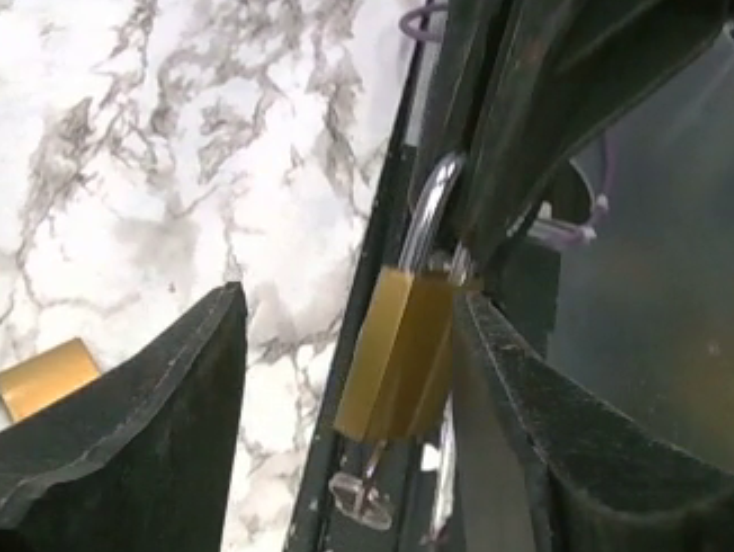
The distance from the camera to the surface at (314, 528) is 50.2 centimeters.
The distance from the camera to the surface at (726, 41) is 80.3 centimeters.
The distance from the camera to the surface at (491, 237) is 17.2 centimeters.
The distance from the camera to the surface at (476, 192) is 16.3 centimeters.
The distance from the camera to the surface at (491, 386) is 10.2 centimeters.
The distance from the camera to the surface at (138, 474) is 8.4 centimeters.
